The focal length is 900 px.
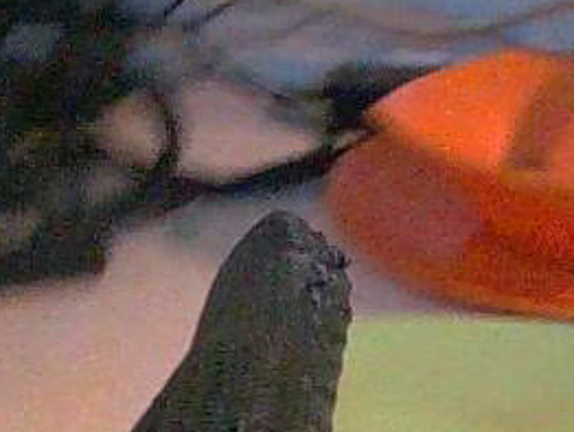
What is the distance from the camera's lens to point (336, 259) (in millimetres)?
101

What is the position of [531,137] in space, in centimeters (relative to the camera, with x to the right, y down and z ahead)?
(12.8, -4.1, 45.3)

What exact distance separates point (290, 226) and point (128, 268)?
30.6cm

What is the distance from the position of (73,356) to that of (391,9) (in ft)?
1.085

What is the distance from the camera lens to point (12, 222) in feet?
1.252

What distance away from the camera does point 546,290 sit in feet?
1.147

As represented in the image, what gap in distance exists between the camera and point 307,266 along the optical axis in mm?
97

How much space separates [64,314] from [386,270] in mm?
130

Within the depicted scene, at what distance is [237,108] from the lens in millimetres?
589

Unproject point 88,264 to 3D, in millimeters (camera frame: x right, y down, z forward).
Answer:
(-82, 21, 392)

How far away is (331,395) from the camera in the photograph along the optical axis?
92 mm

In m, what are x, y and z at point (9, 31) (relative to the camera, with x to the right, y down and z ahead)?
(-0.156, -0.105, 0.543)

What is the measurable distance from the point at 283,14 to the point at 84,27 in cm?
12.6

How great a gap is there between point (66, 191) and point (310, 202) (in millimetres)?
118

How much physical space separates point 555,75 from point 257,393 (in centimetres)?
42.7

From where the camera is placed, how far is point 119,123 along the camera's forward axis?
1.656 feet

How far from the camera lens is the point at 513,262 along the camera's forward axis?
372 mm

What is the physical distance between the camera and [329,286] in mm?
97
